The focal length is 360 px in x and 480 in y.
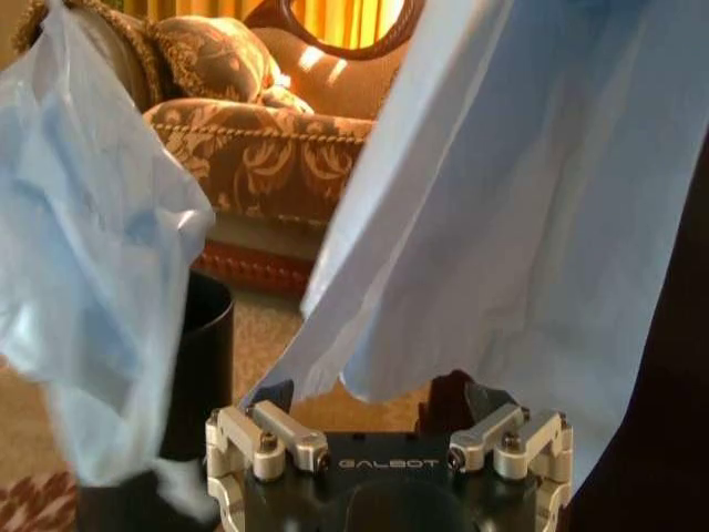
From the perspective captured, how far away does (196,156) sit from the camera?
94.0 cm

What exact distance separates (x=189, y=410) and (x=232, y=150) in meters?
0.602

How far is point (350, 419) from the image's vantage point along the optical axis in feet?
2.621

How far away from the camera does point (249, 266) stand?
106.9 cm

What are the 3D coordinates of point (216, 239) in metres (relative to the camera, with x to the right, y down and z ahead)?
(-0.420, -0.074, 1.068)

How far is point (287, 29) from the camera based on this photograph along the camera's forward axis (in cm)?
178.8

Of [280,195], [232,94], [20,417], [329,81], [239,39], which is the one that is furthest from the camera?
[329,81]

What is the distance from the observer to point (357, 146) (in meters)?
0.912

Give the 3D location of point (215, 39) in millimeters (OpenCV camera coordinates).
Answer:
(-446, -549, 1120)

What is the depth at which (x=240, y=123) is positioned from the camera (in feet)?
3.085

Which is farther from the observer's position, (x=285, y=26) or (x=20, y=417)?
(x=285, y=26)

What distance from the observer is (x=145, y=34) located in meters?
1.035

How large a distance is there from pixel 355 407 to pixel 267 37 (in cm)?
150.9

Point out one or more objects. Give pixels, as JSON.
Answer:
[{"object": "garbage bag", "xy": [520, 212]}]

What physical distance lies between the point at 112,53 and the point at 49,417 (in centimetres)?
72.8

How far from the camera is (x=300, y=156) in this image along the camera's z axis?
36.29 inches

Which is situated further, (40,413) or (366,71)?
(366,71)

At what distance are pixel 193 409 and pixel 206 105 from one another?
70.6cm
